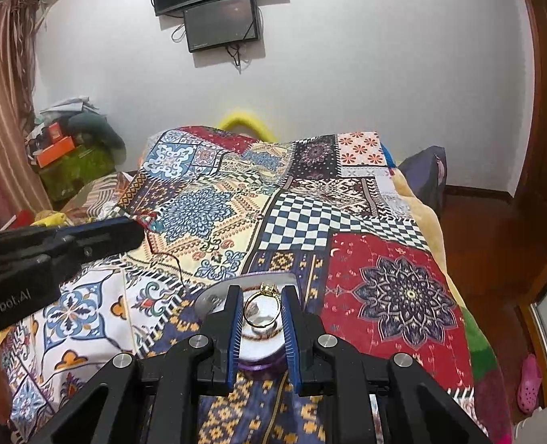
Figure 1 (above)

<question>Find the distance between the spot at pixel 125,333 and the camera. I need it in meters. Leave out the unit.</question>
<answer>0.200</answer>
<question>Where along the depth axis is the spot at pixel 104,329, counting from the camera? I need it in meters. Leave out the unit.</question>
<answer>0.194</answer>
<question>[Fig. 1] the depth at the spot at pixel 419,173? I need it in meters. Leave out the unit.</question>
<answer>1.160</answer>
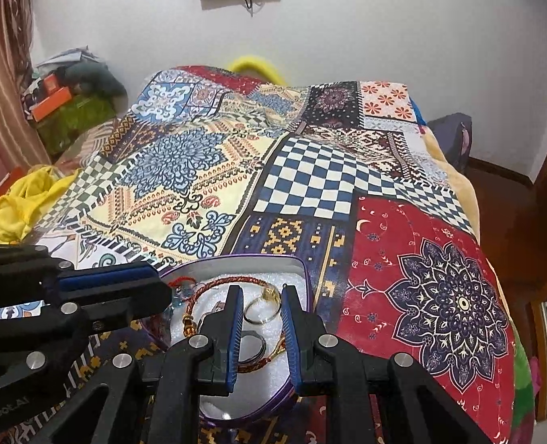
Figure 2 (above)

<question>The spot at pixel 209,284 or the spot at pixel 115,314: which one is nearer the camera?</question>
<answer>spot at pixel 115,314</answer>
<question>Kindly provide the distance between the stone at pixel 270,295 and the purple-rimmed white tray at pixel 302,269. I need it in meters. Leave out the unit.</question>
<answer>0.024</answer>
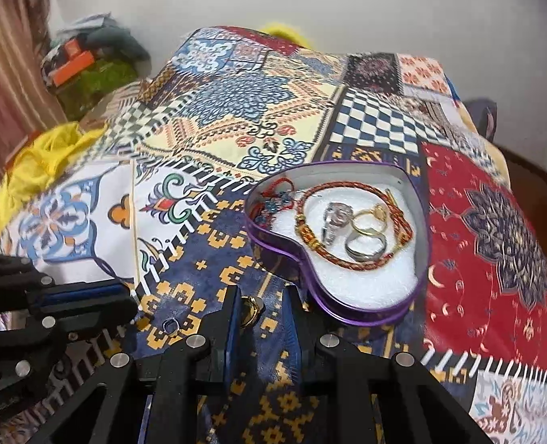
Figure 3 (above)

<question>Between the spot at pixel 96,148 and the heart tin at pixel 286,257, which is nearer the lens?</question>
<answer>heart tin at pixel 286,257</answer>
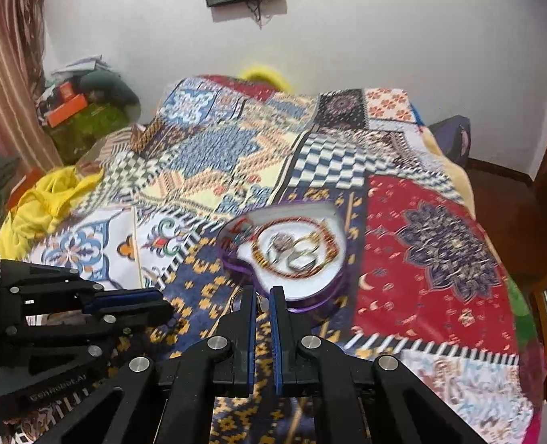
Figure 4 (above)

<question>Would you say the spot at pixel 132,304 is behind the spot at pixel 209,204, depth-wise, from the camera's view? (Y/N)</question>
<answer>N</answer>
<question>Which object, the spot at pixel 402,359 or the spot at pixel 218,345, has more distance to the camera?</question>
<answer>spot at pixel 402,359</answer>
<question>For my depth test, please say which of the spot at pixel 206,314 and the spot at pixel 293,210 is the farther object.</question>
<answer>spot at pixel 293,210</answer>
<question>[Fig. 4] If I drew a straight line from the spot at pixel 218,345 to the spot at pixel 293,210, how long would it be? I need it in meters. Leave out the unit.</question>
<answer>0.145</answer>
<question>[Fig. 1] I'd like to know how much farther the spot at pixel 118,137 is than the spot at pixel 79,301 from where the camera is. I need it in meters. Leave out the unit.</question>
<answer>1.253</answer>
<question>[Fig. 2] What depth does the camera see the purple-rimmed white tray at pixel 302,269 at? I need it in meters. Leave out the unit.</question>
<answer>0.138</answer>
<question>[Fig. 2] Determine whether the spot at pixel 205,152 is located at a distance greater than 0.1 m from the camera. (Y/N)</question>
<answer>Y</answer>
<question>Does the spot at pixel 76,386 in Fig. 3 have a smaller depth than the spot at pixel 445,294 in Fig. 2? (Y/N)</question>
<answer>Y</answer>
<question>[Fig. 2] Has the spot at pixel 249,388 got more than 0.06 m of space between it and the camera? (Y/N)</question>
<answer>Y</answer>
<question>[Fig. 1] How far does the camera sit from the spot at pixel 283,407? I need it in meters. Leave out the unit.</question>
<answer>0.144</answer>
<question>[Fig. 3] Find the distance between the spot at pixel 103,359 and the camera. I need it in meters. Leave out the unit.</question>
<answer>0.094</answer>
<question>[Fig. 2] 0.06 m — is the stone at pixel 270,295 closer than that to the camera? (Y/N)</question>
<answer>N</answer>
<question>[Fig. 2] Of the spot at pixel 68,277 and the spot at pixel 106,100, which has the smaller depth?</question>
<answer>spot at pixel 68,277</answer>
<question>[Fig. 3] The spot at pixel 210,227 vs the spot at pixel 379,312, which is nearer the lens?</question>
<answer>spot at pixel 379,312</answer>
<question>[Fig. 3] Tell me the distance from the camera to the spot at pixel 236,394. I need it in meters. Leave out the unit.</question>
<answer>0.091</answer>
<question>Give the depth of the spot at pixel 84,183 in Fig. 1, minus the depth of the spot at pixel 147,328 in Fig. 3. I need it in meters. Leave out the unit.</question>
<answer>1.167</answer>
